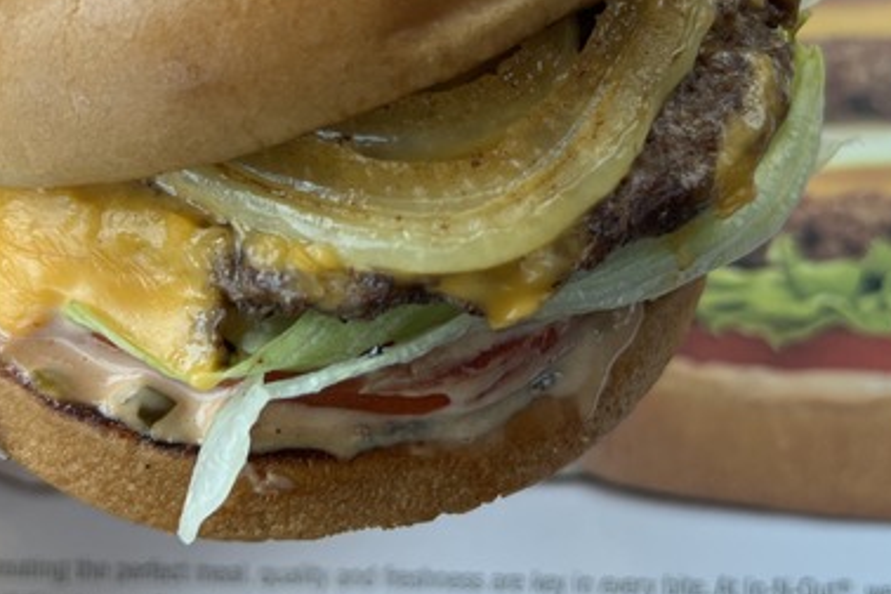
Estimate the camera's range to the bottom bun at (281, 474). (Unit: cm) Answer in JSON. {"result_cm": 23.3}
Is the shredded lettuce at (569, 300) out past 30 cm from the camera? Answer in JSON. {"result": false}
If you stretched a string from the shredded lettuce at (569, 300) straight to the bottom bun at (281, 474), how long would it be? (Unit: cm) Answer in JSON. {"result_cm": 4.2}
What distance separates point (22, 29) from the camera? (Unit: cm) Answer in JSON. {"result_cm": 20.2}
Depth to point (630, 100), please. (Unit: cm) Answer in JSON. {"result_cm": 21.2}
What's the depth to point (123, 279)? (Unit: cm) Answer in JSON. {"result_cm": 21.5}
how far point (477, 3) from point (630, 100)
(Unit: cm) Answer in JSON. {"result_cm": 2.3}
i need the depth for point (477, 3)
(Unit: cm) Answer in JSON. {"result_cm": 20.0}
